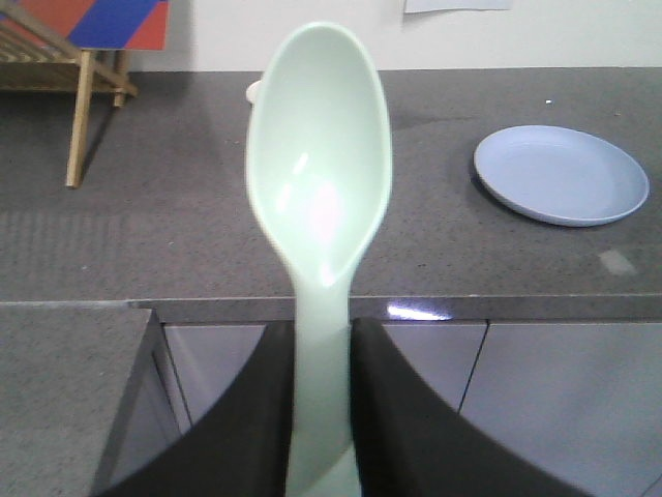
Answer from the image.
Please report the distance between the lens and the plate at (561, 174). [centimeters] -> Around 75.4 centimeters
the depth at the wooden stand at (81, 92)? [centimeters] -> Around 76.3 centimeters
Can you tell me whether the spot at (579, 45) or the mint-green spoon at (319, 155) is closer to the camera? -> The mint-green spoon at (319, 155)
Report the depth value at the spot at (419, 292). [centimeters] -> Around 59.8 centimeters
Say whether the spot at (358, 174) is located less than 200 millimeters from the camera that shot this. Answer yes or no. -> Yes
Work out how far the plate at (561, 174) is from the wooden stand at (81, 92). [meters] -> Around 0.713 meters
